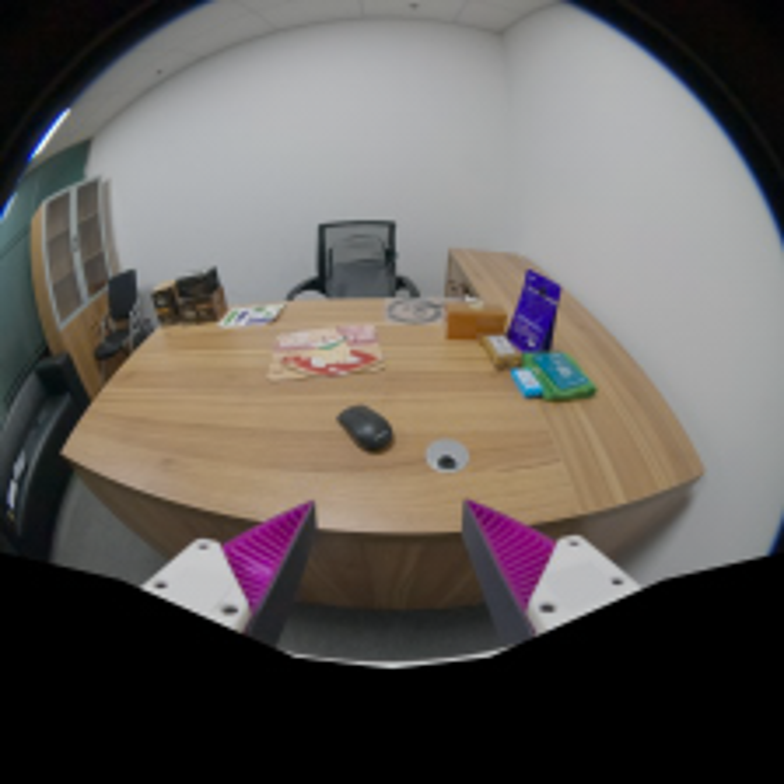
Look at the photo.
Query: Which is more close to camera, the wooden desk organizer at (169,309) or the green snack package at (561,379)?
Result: The green snack package.
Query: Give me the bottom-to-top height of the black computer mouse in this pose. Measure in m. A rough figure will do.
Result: 0.03 metres.
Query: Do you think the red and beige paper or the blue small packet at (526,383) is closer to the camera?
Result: The blue small packet.
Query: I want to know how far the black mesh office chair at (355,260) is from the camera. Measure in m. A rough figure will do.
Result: 1.43 metres.
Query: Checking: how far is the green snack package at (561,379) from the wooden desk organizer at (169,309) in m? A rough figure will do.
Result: 1.17 metres.
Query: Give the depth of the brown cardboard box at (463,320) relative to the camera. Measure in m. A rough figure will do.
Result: 0.73 metres.
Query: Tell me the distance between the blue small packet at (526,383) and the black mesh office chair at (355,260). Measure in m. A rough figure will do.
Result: 1.15 metres.
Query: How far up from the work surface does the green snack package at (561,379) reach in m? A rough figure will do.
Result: 0.03 metres.
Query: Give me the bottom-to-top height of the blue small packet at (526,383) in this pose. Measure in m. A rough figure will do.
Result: 0.02 metres.
